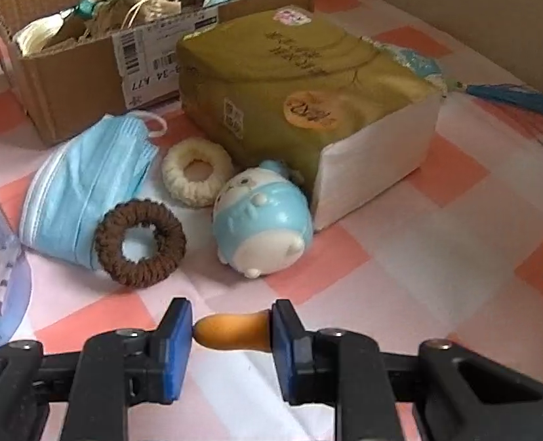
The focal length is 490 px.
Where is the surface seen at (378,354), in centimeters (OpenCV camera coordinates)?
(2.2, 2.7, 9.6)

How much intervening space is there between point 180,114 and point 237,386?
195 millimetres

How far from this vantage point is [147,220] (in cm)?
23.6

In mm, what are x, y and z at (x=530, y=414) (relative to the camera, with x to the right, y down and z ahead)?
(42, 31, 66)

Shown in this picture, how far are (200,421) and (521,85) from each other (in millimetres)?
367

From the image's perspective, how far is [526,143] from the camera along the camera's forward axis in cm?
31.8

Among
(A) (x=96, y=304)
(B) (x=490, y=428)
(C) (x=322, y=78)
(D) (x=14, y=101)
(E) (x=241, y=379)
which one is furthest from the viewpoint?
(D) (x=14, y=101)

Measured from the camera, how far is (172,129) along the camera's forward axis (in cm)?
31.1

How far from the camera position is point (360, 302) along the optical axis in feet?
0.766

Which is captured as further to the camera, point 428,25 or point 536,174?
point 428,25

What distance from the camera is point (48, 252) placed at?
239 millimetres

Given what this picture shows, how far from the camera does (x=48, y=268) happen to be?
0.780 feet

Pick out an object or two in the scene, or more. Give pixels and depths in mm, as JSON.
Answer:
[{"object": "brown scrunchie", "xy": [141, 243], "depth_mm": 245}, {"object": "blue face mask", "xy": [91, 184], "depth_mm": 235}, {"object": "cream pouch", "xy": [107, 7], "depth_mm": 332}, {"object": "cream scrunchie", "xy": [197, 172], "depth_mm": 286}, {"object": "gold tissue pack", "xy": [291, 82], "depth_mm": 246}, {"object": "cardboard box", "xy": [81, 76], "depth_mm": 272}]

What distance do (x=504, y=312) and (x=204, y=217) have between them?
16.8cm

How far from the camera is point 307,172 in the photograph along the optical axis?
231mm

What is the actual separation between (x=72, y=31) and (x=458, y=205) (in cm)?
29.9

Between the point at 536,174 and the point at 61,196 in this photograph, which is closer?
the point at 61,196

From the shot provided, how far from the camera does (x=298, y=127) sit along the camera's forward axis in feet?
0.739
